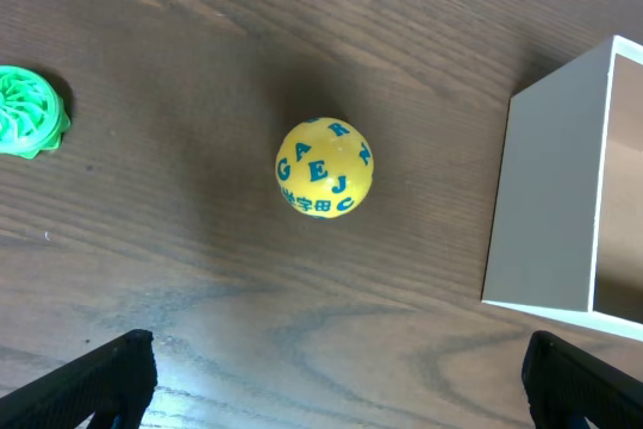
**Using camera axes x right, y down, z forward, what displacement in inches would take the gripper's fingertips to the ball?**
(-0.2, -2.6, 5.3)

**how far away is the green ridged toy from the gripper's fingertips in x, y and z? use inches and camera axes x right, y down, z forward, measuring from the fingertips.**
(-7.4, -3.7, 5.1)

